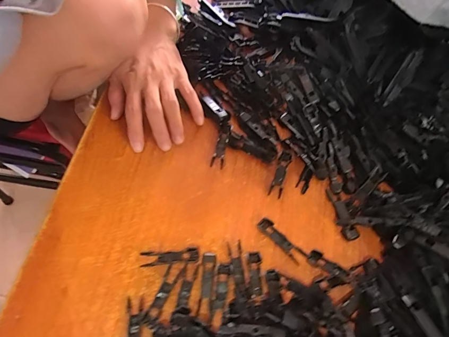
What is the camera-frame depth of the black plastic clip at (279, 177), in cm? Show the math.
Edges: (283, 149), (269, 194)
Physical size across the line of sight ~ 5.1 cm
Apparent size = sqrt((283 - 269)**2 + (194 - 149)**2) = 47 px
Focal length ~ 330 px
Depth = focal length * physical size / apparent size = 330 * 5.1 / 47 = 35.8 cm
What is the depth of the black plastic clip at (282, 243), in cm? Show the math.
Edges: (263, 218), (306, 258)
Physical size across the line of sight ~ 5.9 cm
Apparent size = sqrt((306 - 263)**2 + (258 - 218)**2) = 59 px
Depth = focal length * physical size / apparent size = 330 * 5.9 / 59 = 33.0 cm
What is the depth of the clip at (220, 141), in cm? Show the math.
Edges: (222, 119), (211, 166)
Physical size across the line of sight ~ 5.3 cm
Apparent size = sqrt((222 - 211)**2 + (166 - 119)**2) = 48 px
Depth = focal length * physical size / apparent size = 330 * 5.3 / 48 = 36.4 cm
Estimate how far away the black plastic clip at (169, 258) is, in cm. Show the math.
Edges: (140, 255), (198, 249)
Physical size across the line of sight ~ 5.6 cm
Apparent size = sqrt((198 - 140)**2 + (255 - 249)**2) = 58 px
Depth = focal length * physical size / apparent size = 330 * 5.6 / 58 = 31.9 cm
